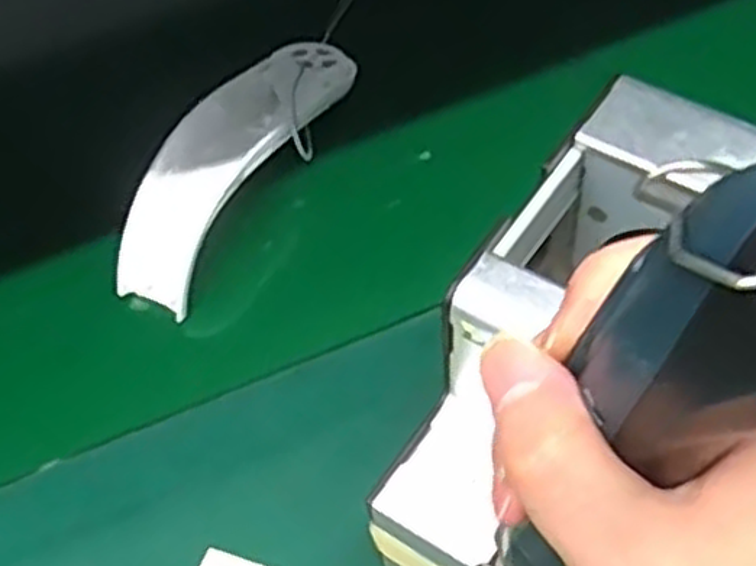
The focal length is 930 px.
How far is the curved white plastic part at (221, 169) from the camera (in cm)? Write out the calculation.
Edge pixels: (319, 41), (119, 298)
Actual span ≈ 18.2 cm
Apparent span = √((319 − 119)² + (298 − 41)²) = 326 px
Depth = focal length × actual span ÷ apparent span = 930 × 18.2 ÷ 326 = 51.9 cm
